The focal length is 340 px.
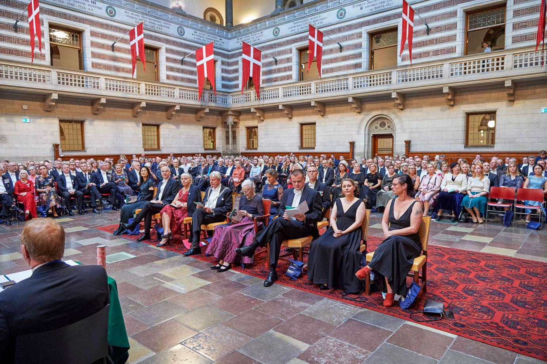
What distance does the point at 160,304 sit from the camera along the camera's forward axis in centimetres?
393

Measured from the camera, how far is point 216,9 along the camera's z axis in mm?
23531

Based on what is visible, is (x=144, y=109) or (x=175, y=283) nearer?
(x=175, y=283)

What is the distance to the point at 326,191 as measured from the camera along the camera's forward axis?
6.15 m

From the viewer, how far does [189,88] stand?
64.1 ft

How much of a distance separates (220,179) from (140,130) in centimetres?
1383

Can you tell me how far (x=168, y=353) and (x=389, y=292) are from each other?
2.41 metres

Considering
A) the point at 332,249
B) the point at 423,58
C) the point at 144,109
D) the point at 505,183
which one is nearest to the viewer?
the point at 332,249

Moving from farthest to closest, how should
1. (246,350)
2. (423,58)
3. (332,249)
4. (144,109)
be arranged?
(144,109) > (423,58) > (332,249) > (246,350)

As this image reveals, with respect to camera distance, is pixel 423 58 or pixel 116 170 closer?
pixel 116 170

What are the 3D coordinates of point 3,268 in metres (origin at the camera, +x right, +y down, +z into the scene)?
(-4.05, 1.30, 5.12)

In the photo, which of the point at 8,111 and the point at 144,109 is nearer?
the point at 8,111

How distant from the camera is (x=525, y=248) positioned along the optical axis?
19.3 ft

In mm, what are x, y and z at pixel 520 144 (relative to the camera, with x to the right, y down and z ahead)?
(9606, -1464, 13266)

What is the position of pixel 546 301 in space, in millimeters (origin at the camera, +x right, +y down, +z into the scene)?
(3083, 1350, 3850)

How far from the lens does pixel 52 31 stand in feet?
51.6

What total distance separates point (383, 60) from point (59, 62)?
1623 cm

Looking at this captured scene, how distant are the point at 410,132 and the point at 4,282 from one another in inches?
630

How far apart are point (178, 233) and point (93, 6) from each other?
15008 mm

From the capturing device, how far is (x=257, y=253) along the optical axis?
5938mm

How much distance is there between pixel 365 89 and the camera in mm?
16031

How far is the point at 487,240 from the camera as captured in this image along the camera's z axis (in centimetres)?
654

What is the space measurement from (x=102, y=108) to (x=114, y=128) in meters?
1.10
